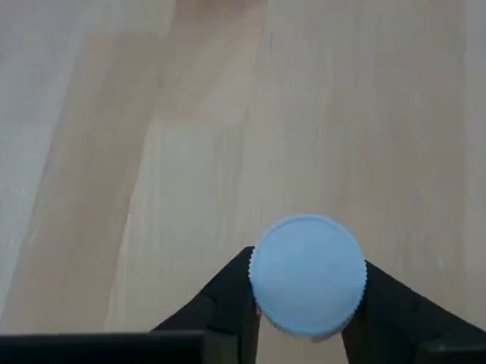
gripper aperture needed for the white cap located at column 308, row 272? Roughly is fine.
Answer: 1 inch, roughly.
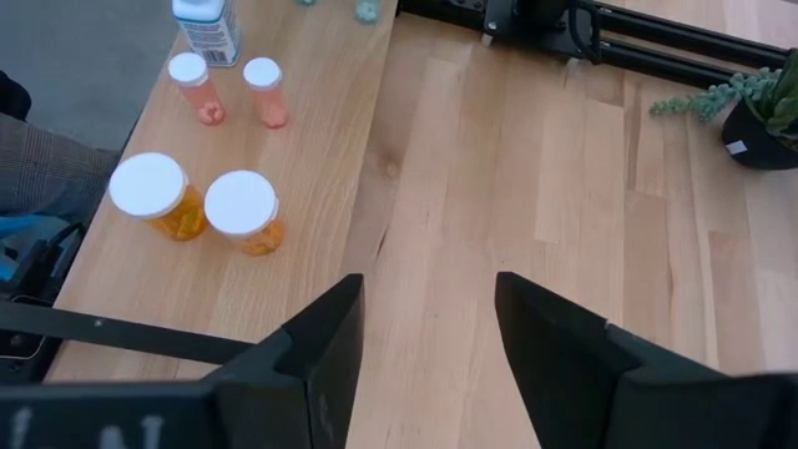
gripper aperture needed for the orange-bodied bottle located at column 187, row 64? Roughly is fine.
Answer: 1 inch, roughly.
